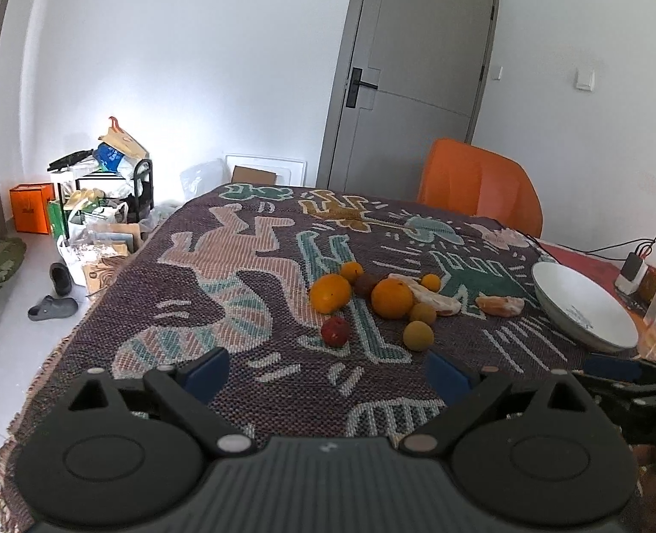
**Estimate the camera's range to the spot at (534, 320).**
Roughly 341 mm from the viewpoint.

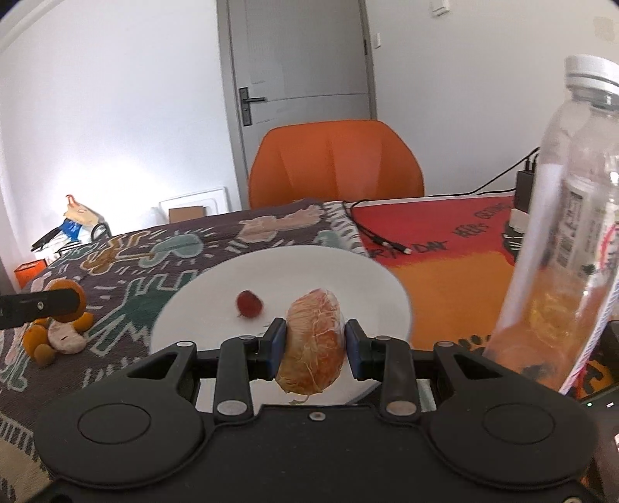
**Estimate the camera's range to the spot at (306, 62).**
Roughly 1419 mm from the viewpoint.

